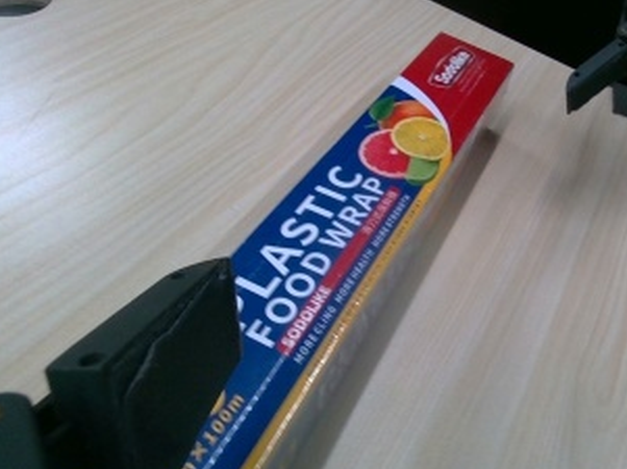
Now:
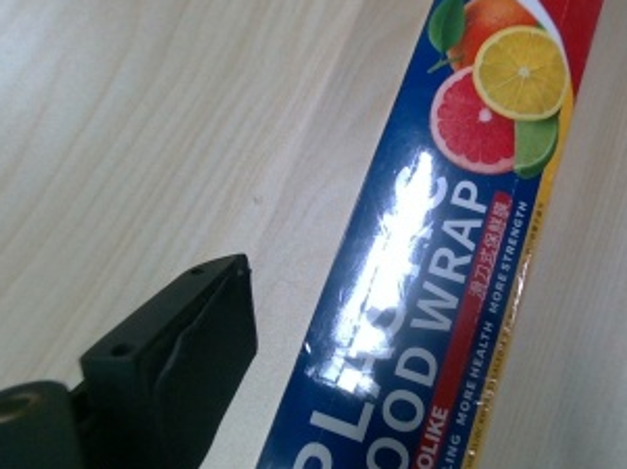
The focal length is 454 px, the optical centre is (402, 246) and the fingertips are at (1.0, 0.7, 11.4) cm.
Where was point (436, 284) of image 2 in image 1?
[341, 223]
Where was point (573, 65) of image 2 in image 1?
[454, 143]
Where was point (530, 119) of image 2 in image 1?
[420, 157]
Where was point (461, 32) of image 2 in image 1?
[389, 114]
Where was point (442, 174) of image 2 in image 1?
[360, 172]
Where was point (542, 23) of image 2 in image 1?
[438, 119]
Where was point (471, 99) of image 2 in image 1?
[387, 143]
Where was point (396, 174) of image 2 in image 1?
[332, 168]
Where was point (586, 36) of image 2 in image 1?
[465, 132]
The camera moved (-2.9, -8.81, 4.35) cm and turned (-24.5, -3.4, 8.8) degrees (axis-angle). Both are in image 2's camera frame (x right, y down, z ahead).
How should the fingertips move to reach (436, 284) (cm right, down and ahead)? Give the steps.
Match in image 1: (341, 223)
Lens distortion: small
Without the rotation = (341, 223) rotated by (24.5, 3.4, -8.8) degrees = (344, 22)
Disparity in y = 22 - 284 = -262 px
Pixels from centre = 22 - 246 = -224 px
Depth = (focal length * move down - pixels from centre * move ahead) / disparity = (454 * (-8.81) - (-224) * 4.35) / (-262) = (-3999.74 - (-974.4)) / (-262) = -3025.34 / (-262) = 11.5 cm
Right of the camera = (x - centre x) * depth / focal length = (436 - 402) * 11.5 / 454 = 0.9 cm
Down from the camera = (y - centre y) * depth / focal length = (284 - 246) * 11.5 / 454 = 1.0 cm
Offset = (right, down, depth) - fingertips = (0.9, 1.0, 11.5) - (1.0, 0.7, 11.4) = (-0.1, 0.3, 0.1) cm
If I closed now, would that point be between the fingertips? yes
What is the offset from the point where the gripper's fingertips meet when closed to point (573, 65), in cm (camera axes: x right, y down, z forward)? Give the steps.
Match in image 1: (454, 143)
Lens distortion: small
Without the rotation = (454, 143) rotated by (24.5, 3.4, -8.8) degrees = (459, -113)
Disparity in y = -113 - 65 = -178 px
Pixels from centre = -113 - 246 = -359 px
Depth = (focal length * move down - pixels from centre * move ahead) / disparity = (454 * (-8.81) - (-359) * 4.35) / (-178) = (-3999.74 - (-1561.65)) / (-178) = -2438.09 / (-178) = 13.7 cm
Right of the camera = (x - centre x) * depth / focal length = (573 - 402) * 13.7 / 454 = 5.2 cm
Down from the camera = (y - centre y) * depth / focal length = (65 - 246) * 13.7 / 454 = -5.5 cm
Offset = (right, down, depth) - fingertips = (5.2, -5.5, 13.7) - (1.0, 0.7, 11.4) = (4.2, -6.2, 2.3) cm
If I closed now, would that point be between the fingertips? no
